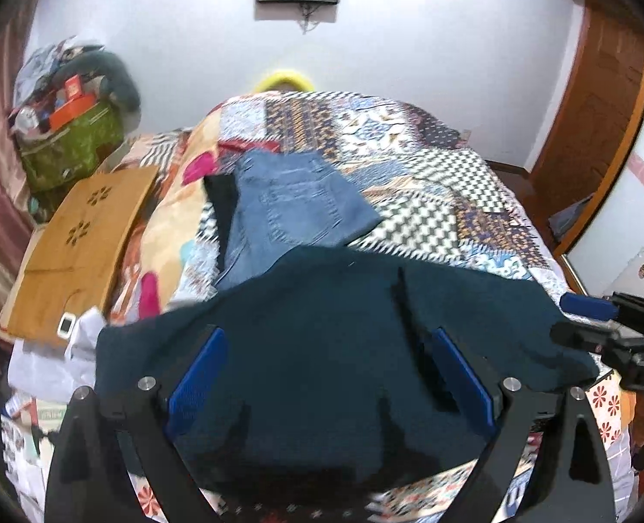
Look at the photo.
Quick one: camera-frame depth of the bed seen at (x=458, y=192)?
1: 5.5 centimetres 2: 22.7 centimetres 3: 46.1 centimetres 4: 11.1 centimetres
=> 3: 46.1 centimetres
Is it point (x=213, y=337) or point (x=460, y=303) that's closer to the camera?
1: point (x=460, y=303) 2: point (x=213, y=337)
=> 2: point (x=213, y=337)
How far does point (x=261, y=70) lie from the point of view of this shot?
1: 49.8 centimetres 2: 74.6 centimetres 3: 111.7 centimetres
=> 3: 111.7 centimetres
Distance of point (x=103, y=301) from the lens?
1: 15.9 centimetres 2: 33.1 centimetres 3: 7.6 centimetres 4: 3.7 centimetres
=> 2: 33.1 centimetres
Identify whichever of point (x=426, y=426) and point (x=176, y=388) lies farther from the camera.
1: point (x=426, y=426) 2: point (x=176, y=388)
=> 1: point (x=426, y=426)
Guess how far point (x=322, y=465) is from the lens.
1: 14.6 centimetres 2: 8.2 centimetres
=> 1: 14.6 centimetres
